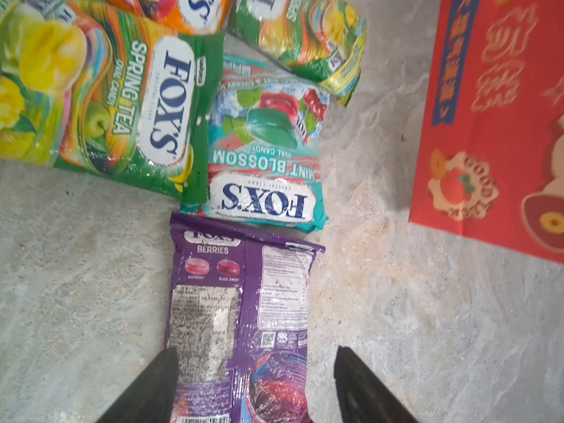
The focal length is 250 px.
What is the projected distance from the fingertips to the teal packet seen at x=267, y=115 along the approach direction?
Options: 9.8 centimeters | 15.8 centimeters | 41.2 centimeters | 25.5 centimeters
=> 15.8 centimeters
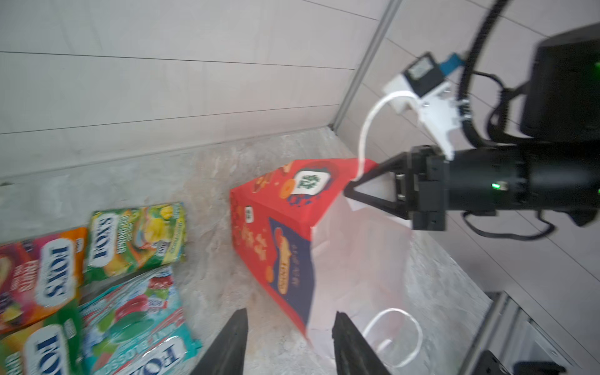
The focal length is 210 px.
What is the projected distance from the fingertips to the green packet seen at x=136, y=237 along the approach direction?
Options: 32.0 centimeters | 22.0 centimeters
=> 22.0 centimeters
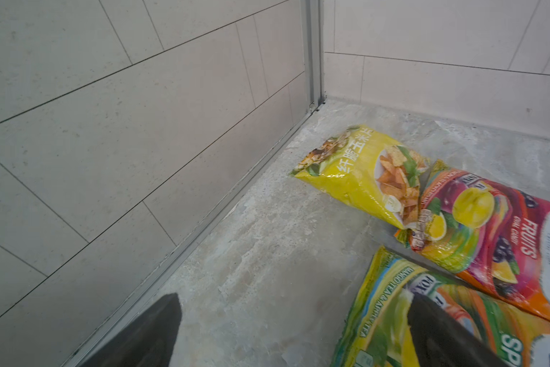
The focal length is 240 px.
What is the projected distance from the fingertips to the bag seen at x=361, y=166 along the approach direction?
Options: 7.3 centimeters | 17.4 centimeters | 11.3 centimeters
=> 17.4 centimeters
